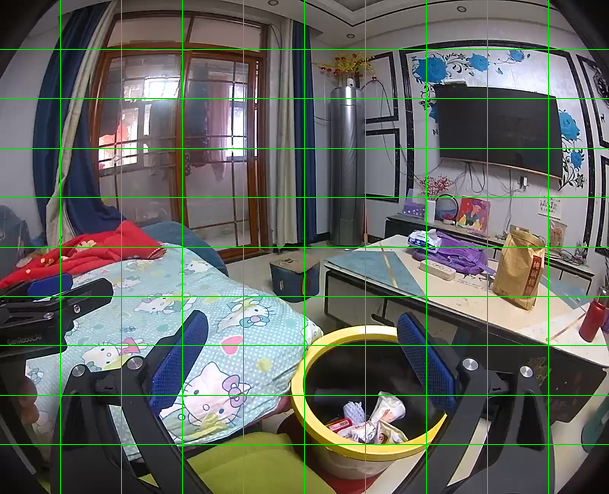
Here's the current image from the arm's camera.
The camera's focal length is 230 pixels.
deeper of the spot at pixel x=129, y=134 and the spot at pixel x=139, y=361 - the spot at pixel x=129, y=134
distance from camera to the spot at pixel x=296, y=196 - 2.26 meters
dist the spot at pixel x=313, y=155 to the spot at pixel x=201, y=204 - 1.19 meters
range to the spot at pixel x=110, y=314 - 0.32 meters
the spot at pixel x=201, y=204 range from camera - 1.99 meters
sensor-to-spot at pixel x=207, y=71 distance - 1.61 meters
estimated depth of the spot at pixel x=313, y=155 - 2.24 meters
